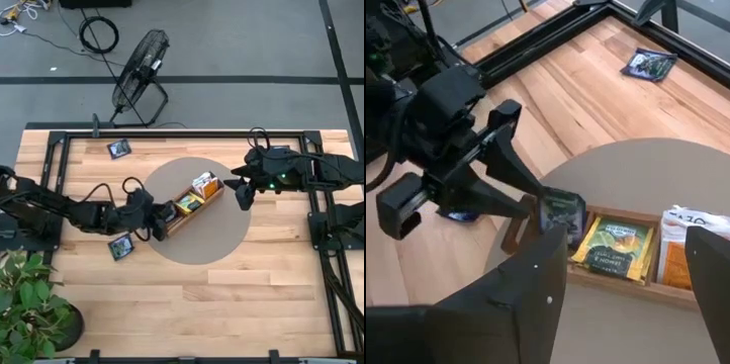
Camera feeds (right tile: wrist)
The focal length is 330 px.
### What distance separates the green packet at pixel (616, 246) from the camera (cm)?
approximately 31.7 cm

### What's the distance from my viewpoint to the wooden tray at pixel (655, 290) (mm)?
approximately 289 mm

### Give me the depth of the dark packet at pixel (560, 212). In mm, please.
approximately 347 mm

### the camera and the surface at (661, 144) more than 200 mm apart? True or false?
true

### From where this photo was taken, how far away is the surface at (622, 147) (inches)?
approximately 17.9 in

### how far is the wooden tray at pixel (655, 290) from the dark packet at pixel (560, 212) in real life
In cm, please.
approximately 12.3 cm

